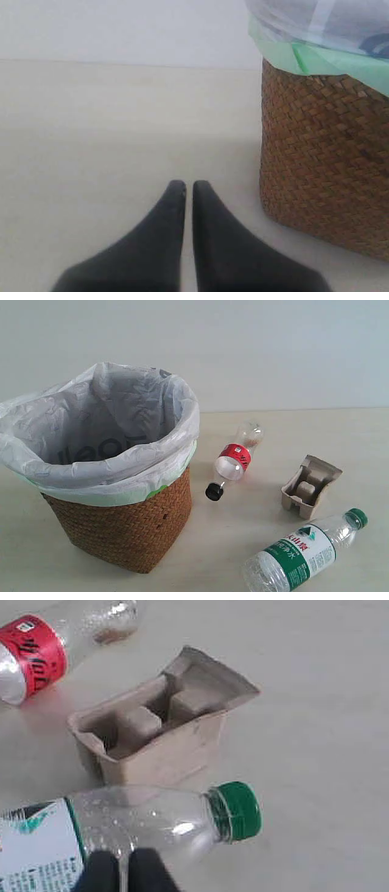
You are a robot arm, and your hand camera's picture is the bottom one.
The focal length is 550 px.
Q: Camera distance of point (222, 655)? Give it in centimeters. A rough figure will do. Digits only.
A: 51
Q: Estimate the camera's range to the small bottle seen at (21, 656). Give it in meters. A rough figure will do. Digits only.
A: 0.42
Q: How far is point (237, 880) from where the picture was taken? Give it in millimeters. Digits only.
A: 320
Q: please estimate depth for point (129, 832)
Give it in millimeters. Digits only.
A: 281
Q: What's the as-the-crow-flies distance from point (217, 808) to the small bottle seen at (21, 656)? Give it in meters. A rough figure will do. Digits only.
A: 0.21
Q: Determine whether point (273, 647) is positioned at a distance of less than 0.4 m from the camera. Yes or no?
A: No
